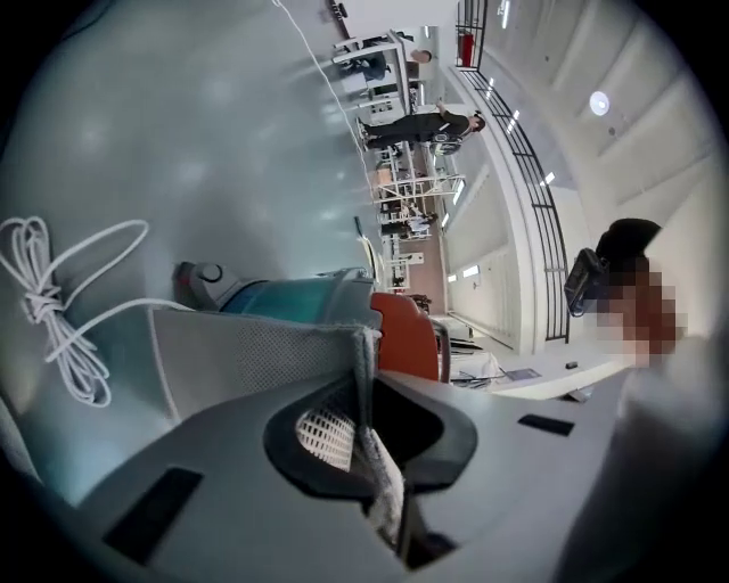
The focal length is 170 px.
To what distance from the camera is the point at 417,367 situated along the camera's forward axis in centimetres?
14.7

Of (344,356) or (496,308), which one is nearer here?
(344,356)

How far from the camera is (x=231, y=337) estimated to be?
110mm

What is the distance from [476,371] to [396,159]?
417.8 centimetres

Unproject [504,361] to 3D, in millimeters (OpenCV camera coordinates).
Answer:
(2207, 1105, 2134)

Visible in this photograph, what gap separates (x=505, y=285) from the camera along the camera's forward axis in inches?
109.09

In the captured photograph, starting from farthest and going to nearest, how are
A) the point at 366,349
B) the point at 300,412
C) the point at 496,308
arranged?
the point at 496,308, the point at 366,349, the point at 300,412

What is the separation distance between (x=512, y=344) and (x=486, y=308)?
3.974 ft

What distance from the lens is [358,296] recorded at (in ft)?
0.707

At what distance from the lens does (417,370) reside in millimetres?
146

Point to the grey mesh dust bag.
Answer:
[256,353]

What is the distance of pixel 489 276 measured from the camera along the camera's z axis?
3377 mm

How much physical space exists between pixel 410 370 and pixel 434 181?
150.87 inches

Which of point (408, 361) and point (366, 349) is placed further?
point (408, 361)

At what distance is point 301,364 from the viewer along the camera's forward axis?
0.104 m

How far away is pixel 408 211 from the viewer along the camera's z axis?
4109 millimetres

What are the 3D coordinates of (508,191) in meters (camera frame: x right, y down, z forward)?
(2.620, -1.780, 2.287)

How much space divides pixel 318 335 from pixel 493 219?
4.207 m
